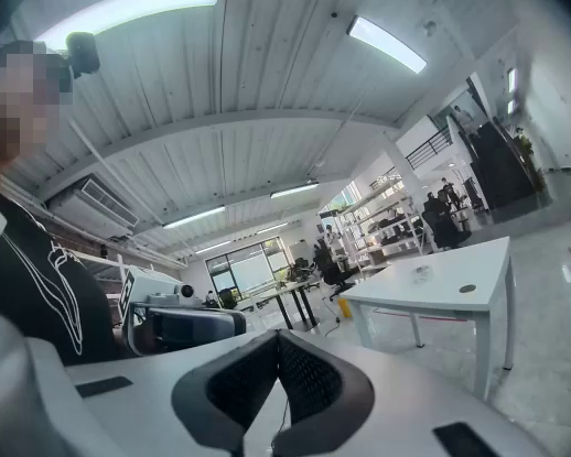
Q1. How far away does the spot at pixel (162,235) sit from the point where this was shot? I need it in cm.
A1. 349.0cm

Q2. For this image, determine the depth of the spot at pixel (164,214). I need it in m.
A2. 2.828m

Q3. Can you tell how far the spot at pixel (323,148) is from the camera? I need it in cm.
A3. 311.1cm

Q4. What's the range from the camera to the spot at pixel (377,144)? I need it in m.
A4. 3.441m

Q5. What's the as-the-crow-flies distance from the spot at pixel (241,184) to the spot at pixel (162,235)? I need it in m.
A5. 2.361m

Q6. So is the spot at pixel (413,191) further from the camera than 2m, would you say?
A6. yes

